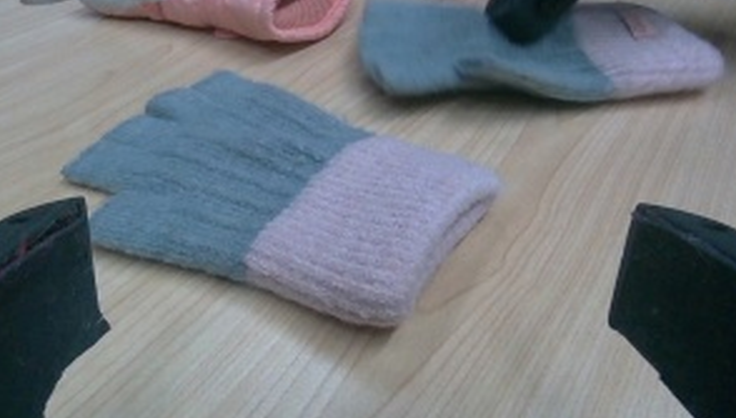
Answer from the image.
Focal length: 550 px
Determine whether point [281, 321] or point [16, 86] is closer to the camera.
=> Point [281, 321].
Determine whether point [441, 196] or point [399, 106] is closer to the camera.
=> Point [441, 196].
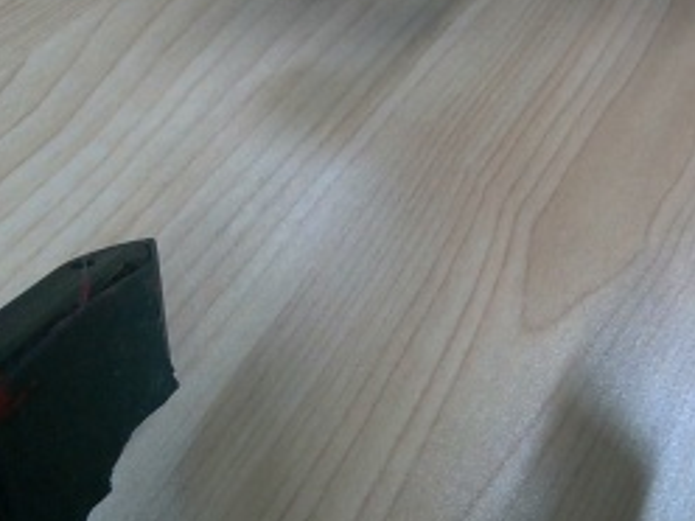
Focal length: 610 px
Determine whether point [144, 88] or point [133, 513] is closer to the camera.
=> Point [133, 513].
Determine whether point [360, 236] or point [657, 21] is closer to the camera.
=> Point [360, 236].
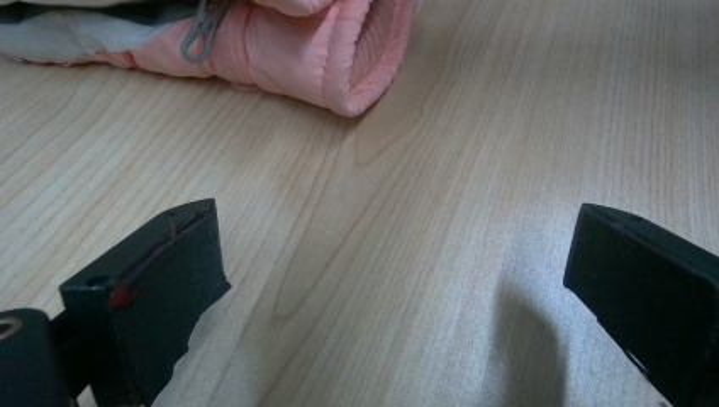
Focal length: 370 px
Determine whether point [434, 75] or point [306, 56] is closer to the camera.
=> Point [306, 56].
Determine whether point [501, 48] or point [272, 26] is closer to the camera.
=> Point [272, 26].
